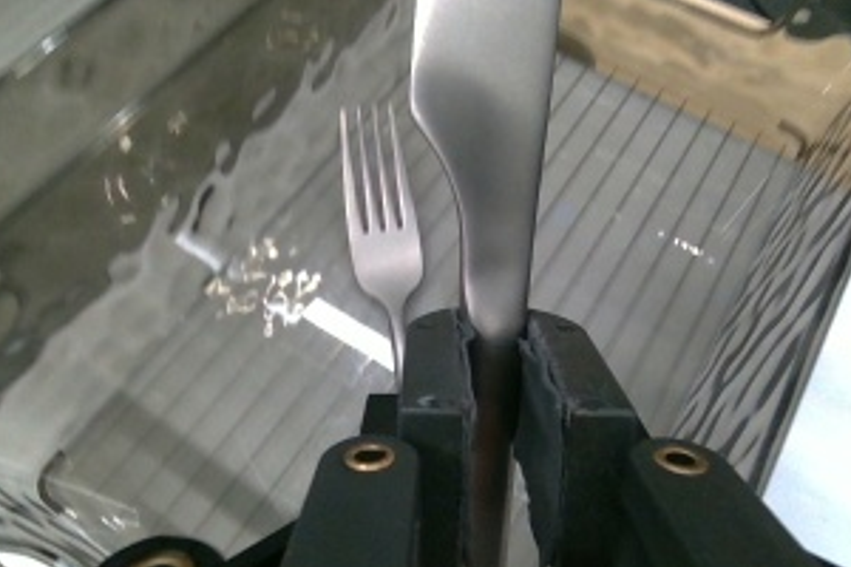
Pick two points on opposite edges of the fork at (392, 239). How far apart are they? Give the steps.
Actual size ≈ 2.4 cm
Edges: (349, 247), (419, 235)
Size in the image = √((419 - 349)² + (247 - 235)²) = 71 px
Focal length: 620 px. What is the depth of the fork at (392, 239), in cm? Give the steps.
Depth = focal length × actual size / size in the image = 620 × 2.4 / 71 = 21.0 cm
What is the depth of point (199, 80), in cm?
15.3
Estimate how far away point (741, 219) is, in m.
0.218
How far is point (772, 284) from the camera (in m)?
0.169
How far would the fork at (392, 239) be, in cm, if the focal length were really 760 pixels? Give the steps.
Depth = focal length × actual size / size in the image = 760 × 2.4 / 71 = 25.7 cm
